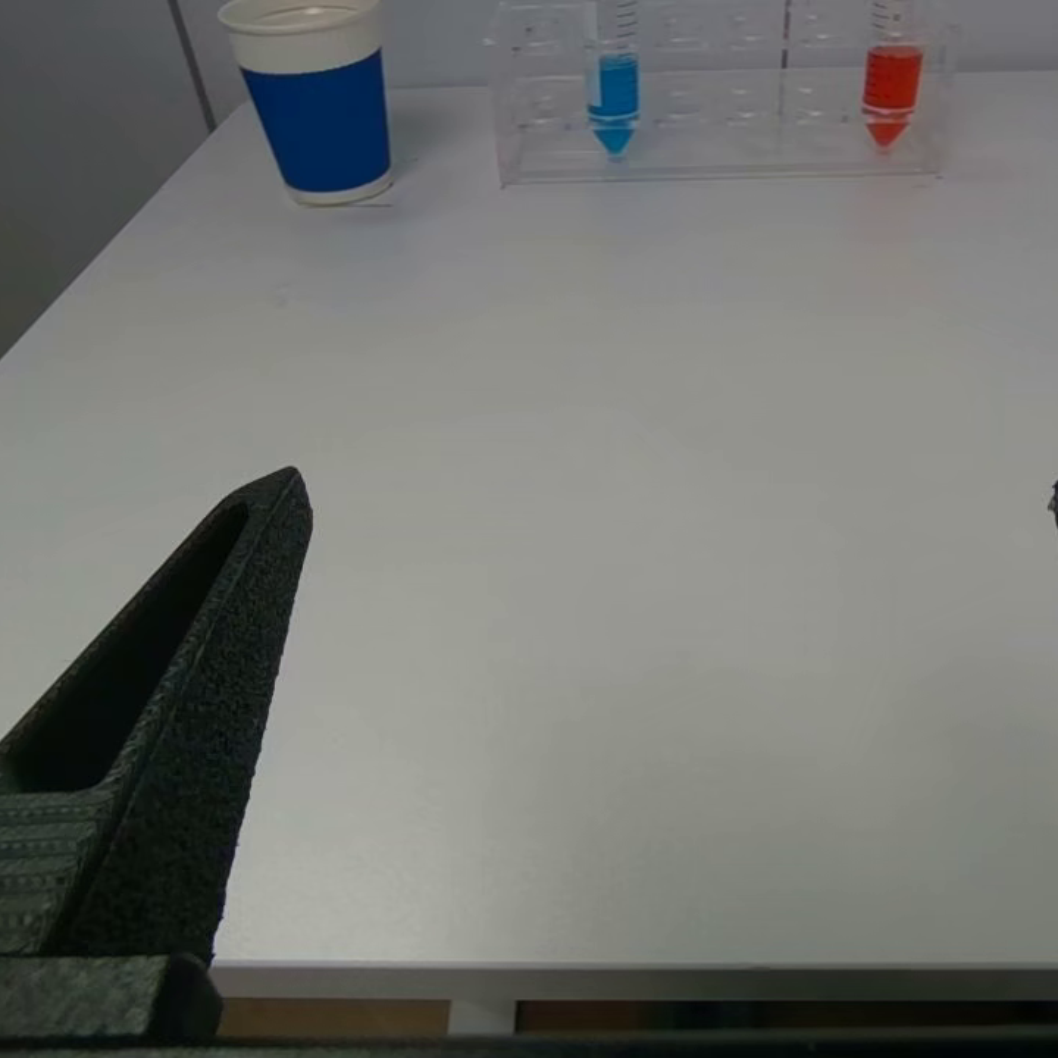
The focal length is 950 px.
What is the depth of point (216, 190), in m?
0.526
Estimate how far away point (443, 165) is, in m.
0.540
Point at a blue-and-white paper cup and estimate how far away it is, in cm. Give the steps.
Pixel: (306, 108)
Endpoints: (256, 104), (386, 94)
Size in pixels = sqrt((386 - 256)^2 + (104 - 94)^2) = 130 px
Real size ≈ 6.4 cm
Distance from the camera = focal length * real size / size in pixels = 950 * 6.4 / 130 = 46.8 cm
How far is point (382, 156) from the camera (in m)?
0.502
